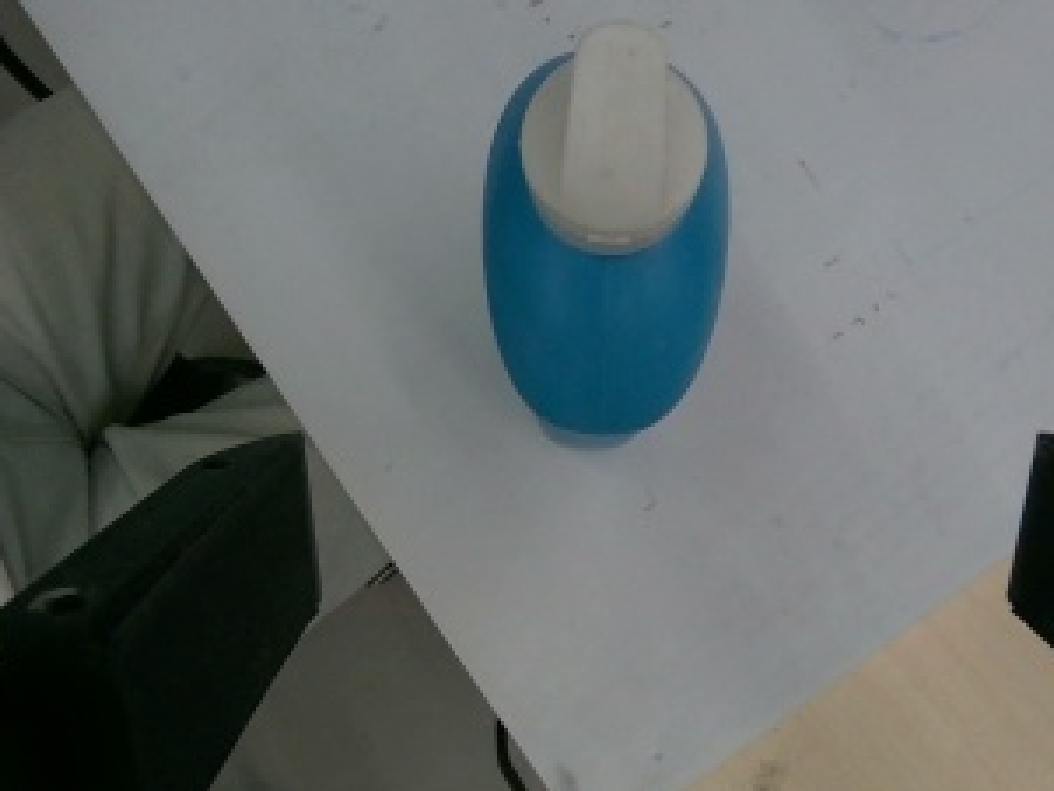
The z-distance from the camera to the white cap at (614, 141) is five inches.
